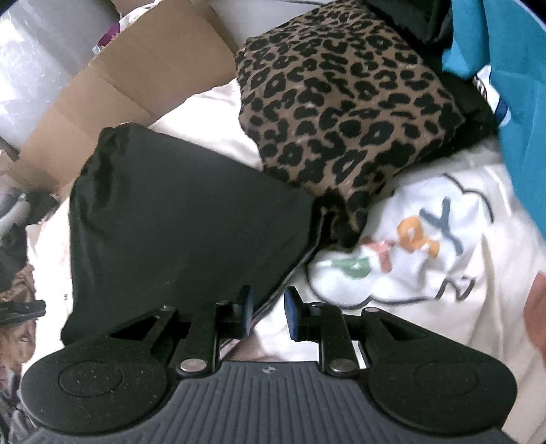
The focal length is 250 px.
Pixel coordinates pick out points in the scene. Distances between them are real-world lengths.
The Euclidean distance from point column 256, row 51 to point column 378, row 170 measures 20.6cm.
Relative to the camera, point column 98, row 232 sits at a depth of 34.3cm.
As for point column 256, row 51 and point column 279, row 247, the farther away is point column 256, row 51.
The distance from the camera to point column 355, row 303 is 17.4cm.
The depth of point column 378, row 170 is 17.5cm.
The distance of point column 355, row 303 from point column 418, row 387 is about 13.3cm.
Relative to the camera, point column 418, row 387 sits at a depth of 4.5cm.
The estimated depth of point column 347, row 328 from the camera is 7.8cm.
